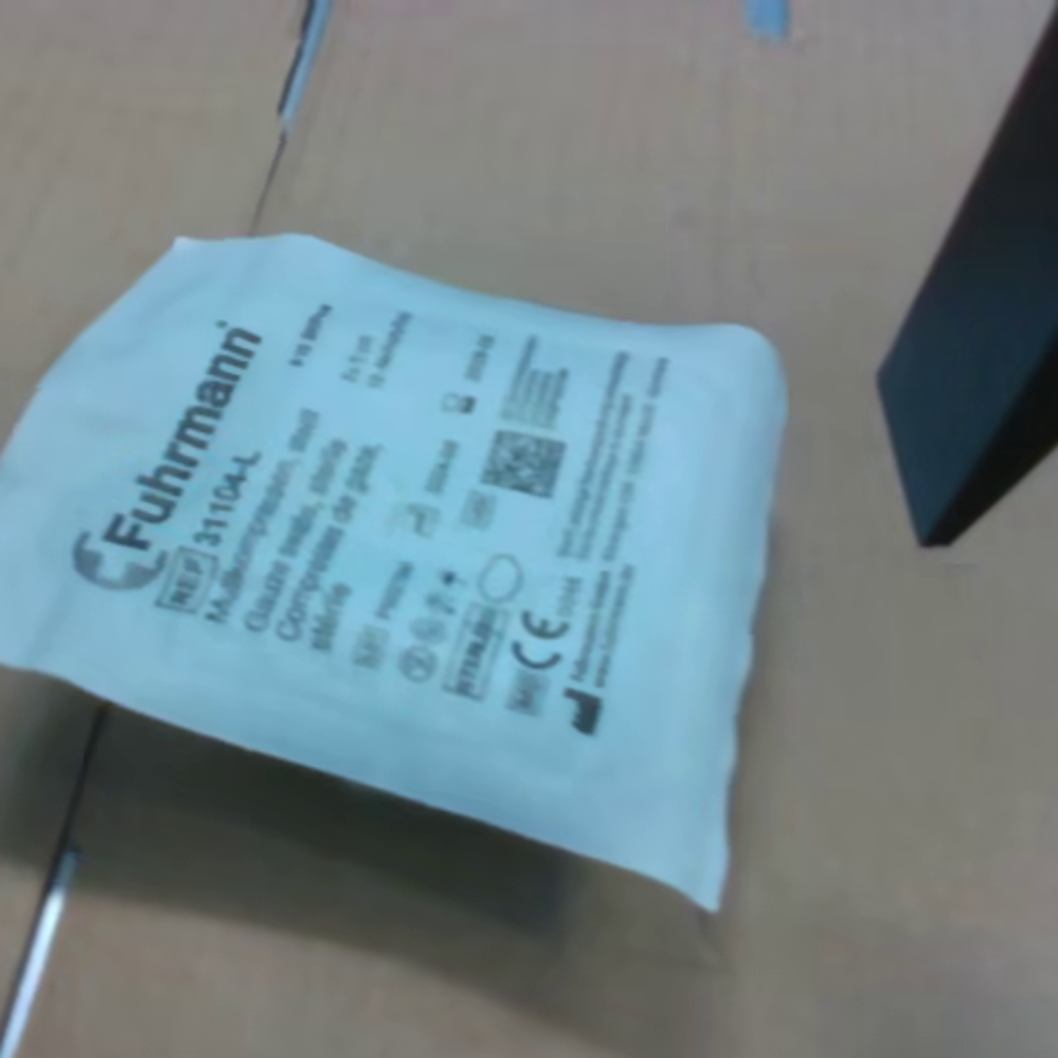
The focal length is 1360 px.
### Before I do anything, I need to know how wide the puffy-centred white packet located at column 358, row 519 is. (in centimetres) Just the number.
9.1

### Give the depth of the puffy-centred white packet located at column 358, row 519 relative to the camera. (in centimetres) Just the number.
15.4

